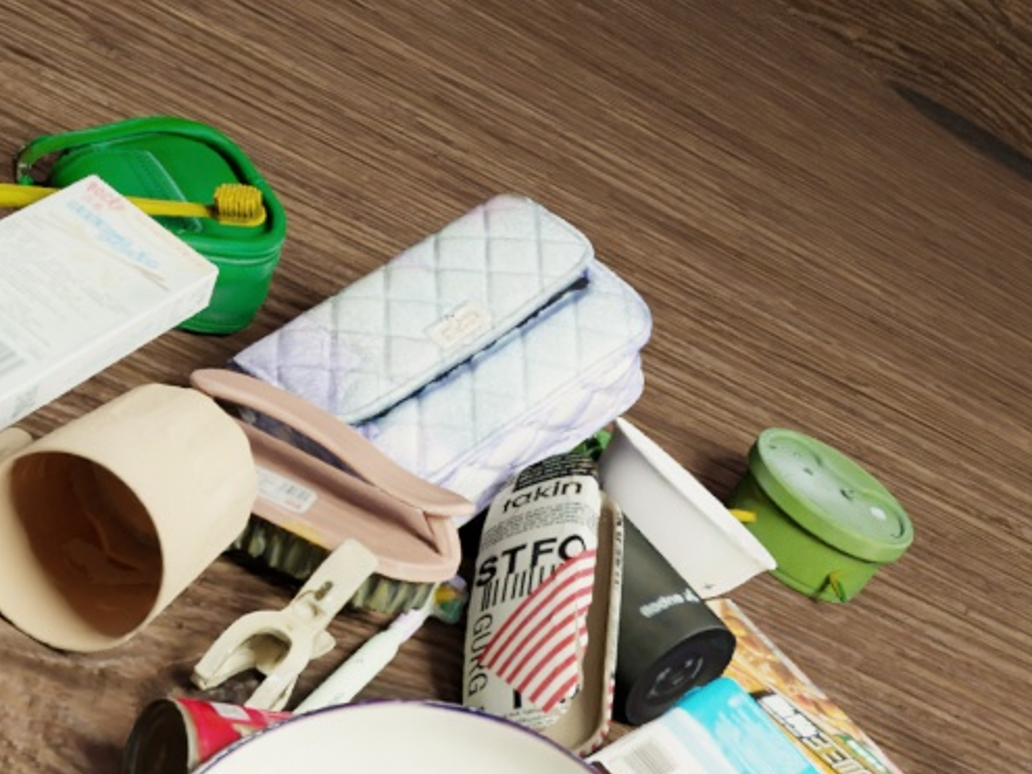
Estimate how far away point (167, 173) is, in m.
0.991
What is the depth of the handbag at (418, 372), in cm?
96.3
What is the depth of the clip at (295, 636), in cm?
80.8
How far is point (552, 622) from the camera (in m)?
0.862
